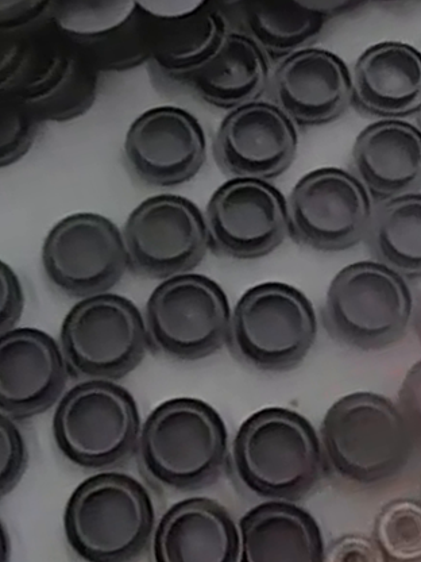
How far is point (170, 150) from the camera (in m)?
0.409
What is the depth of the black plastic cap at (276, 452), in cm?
37.3
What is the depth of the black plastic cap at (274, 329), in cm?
39.0
